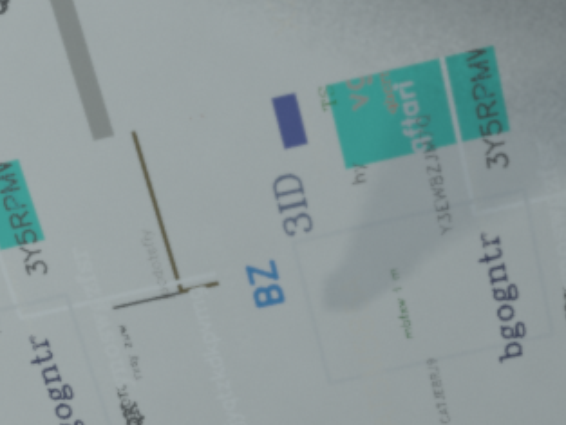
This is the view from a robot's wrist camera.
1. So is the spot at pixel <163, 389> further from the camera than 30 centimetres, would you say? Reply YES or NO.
NO.
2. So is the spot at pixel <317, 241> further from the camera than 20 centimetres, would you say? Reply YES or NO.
NO.
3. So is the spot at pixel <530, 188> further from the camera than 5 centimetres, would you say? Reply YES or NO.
YES.
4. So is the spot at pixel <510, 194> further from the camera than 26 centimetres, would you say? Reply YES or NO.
NO.
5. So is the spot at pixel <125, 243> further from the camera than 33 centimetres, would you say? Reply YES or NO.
NO.
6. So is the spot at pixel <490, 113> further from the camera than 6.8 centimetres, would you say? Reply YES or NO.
YES.
